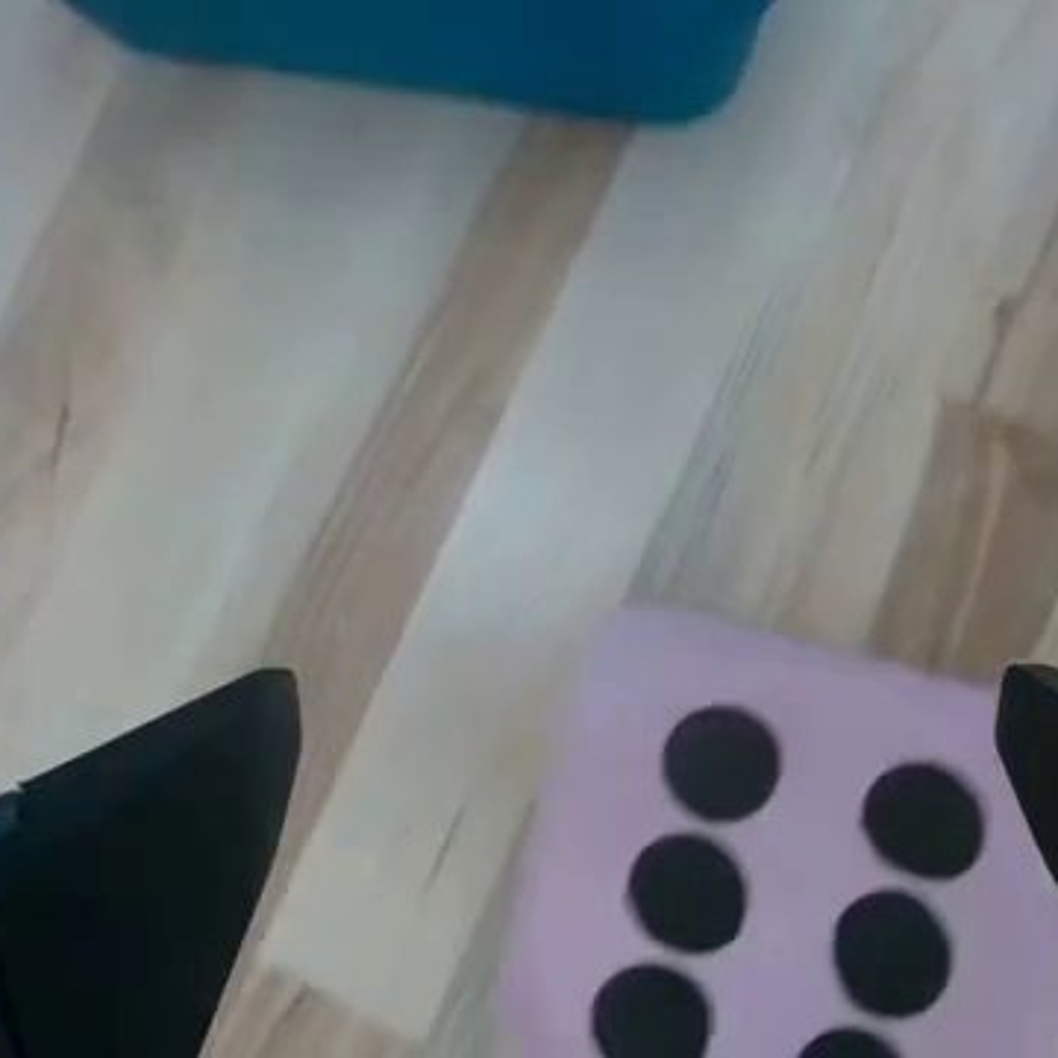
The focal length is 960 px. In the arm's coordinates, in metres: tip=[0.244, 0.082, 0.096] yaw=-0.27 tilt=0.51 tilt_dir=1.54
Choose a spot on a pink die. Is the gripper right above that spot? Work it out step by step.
Pink die: pixel (789, 897)
Going straight down, the gripper lands at: (686, 693)
Gap right in the image ≈ 0.022 m
Gap up in the image ≈ -0.045 m
Image right, in the arm's axes = (cos(yaw), sin(yaw)) = (cos(-0.27), sin(-0.27)) = (0.964, -0.267)
Image up, in the arm's axes = (-sin(yaw), cos(yaw)) = (0.267, 0.964)
Move = gap right × image right + gap up × image up = 0.022 × (0.964, -0.267) + (-0.045) × (0.267, 0.964) = (0.009, -0.049) m
Goal = tip + move = (0.244, 0.082) + (0.009, -0.049) = (0.253, 0.033) m
Length of the move = √(0.009² + (-0.049)²) = 0.050 m
Lined up (within 0.02 m)? 0.050 ≥ 0.02, so no
